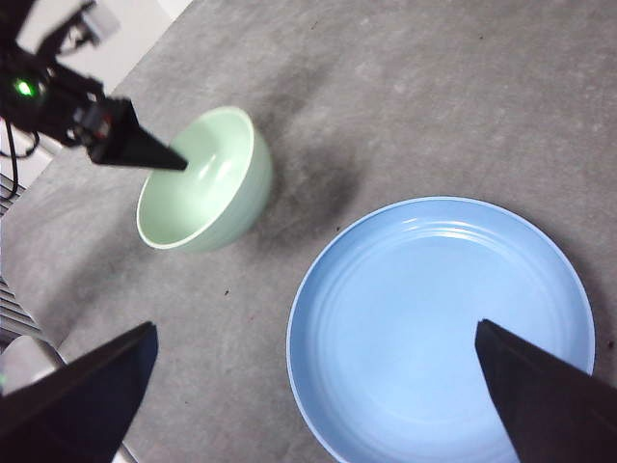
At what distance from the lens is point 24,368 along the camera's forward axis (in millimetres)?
480

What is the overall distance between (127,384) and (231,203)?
0.762 ft

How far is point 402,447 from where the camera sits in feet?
0.916

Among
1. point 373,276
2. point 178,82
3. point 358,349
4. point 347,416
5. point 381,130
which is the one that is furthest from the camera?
point 178,82

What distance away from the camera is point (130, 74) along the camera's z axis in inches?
29.32

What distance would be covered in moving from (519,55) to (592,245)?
19.9 cm

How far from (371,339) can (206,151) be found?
0.241 m

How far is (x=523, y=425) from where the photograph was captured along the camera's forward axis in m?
0.099

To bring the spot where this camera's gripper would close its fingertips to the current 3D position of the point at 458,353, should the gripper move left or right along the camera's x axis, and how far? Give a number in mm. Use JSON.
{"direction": "right", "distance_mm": 94}

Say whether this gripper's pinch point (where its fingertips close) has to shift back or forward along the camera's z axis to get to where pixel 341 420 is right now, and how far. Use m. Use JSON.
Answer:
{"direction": "forward", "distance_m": 0.175}

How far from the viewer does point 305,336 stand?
13.17 inches

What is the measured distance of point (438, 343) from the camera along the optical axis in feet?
0.987

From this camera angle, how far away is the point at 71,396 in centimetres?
8.7

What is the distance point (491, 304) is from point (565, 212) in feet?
0.282

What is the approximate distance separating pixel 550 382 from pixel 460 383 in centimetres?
21.2

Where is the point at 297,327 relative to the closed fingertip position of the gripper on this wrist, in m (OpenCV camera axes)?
(-0.015, 0.045, 0.209)

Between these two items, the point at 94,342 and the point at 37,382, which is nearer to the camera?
the point at 37,382

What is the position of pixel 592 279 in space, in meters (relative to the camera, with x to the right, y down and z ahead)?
(0.179, 0.032, 0.283)

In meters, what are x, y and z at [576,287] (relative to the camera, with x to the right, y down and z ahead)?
(0.158, 0.035, 0.265)

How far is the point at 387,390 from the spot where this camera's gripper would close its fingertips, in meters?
0.201

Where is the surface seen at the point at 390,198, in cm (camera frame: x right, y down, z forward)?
(6.6, -2.8, 38.2)

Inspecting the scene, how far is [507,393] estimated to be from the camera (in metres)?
0.104

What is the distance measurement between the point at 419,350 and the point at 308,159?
0.229 meters

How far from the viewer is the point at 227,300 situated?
0.403 meters

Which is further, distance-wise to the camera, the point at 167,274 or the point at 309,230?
the point at 167,274

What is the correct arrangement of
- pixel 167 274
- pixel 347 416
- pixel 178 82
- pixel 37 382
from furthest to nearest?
pixel 178 82
pixel 167 274
pixel 347 416
pixel 37 382

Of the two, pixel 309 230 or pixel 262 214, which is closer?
pixel 309 230
